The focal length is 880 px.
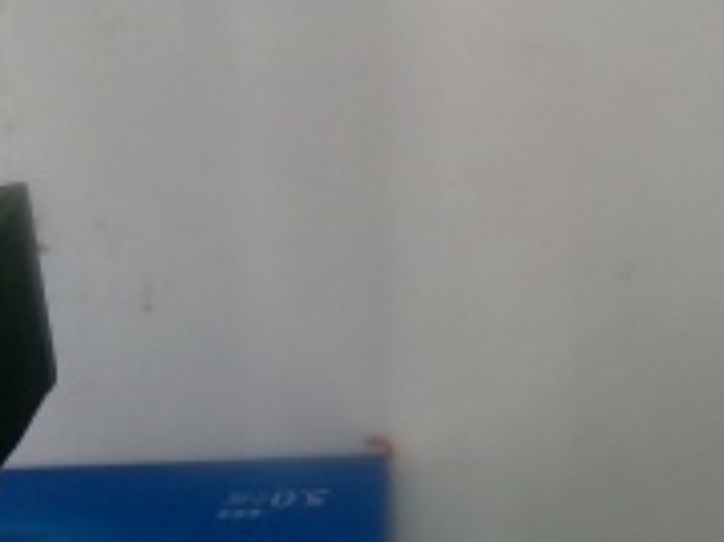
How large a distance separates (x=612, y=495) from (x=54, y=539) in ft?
0.602

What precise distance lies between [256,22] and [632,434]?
0.188 m

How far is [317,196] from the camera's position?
287 mm

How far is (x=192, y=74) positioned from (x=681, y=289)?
175 millimetres

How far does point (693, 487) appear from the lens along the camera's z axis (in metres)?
0.310

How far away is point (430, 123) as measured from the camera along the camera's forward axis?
0.280 m

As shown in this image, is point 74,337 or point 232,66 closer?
point 232,66

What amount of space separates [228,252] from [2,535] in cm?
10.9

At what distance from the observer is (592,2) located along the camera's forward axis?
0.876 ft

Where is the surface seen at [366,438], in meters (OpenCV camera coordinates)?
(0.002, 0.057, 0.310)

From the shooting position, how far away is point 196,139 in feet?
0.932

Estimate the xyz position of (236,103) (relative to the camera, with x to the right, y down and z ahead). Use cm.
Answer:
(-4.0, -5.4, 28.0)

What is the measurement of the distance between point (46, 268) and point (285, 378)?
0.288 ft

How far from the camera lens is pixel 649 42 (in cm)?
27.0

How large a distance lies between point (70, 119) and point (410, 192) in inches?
4.43

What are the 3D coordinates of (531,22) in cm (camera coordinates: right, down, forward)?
(5.4, -7.9, 27.0)

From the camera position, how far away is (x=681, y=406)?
0.302m

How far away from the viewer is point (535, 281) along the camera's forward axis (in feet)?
0.959

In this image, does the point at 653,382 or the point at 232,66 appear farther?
the point at 653,382

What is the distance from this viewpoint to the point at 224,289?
0.298 meters

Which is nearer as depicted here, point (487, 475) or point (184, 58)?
point (184, 58)
